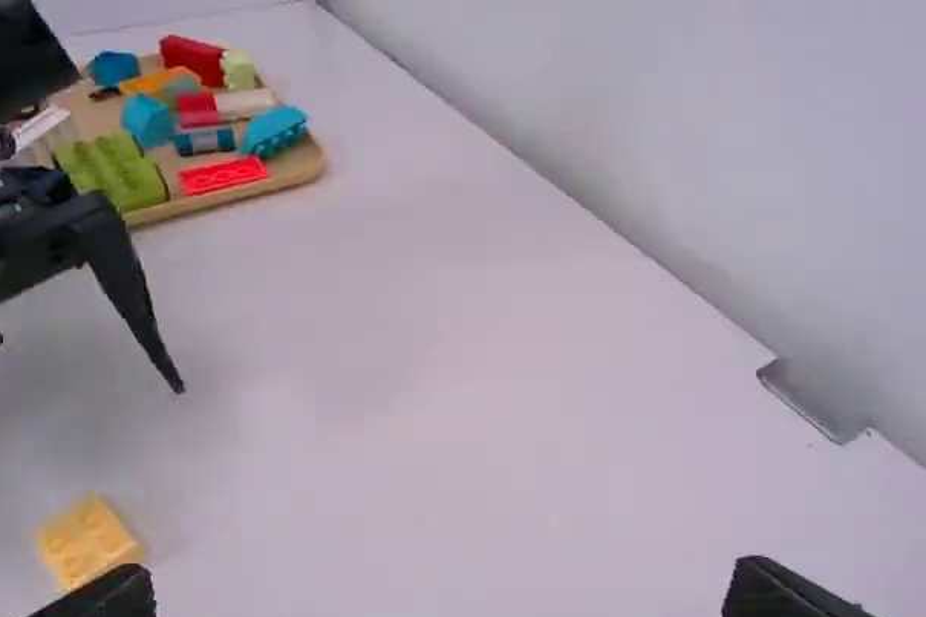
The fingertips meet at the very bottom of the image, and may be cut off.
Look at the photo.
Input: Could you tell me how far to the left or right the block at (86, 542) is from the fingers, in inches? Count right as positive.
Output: -6.2
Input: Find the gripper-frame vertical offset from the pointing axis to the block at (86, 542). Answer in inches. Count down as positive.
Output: 4.3
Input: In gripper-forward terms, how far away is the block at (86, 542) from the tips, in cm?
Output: 13.4
